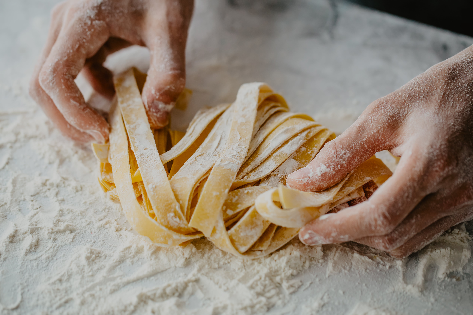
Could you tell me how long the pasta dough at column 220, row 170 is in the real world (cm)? ~18.5 cm.
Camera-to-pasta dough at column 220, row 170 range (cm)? ~25.4 cm.
